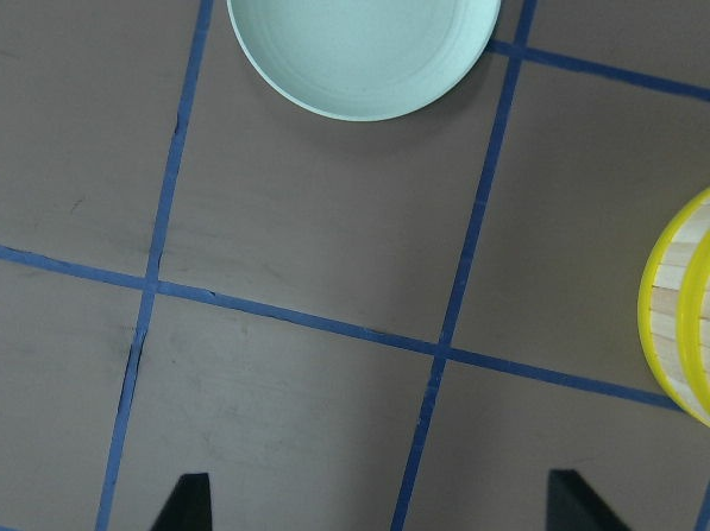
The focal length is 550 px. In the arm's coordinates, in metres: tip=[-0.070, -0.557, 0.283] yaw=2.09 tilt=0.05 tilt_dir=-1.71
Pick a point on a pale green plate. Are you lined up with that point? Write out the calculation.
Pale green plate: pixel (351, 59)
Spot straight below the gripper: (361, 330)
Error right in the image ≈ -0.005 m
Error up in the image ≈ 0.210 m
Image right, in the arm's axes = (cos(yaw), sin(yaw)) = (cos(2.09), sin(2.09)) = (-0.496, 0.868)
Image up, in the arm's axes = (-sin(yaw), cos(yaw)) = (-0.868, -0.496)
Move = error right × image right + error up × image up = -0.005 × (-0.496, 0.868) + 0.210 × (-0.868, -0.496) = (-0.180, -0.108) m
New position = tip + move = (-0.070, -0.557) + (-0.180, -0.108) = (-0.250, -0.665) m
Length of the move = √((-0.180)² + (-0.108)²) = 0.210 m
Lined up (within 0.02 m)? 0.210 ≥ 0.02, so no
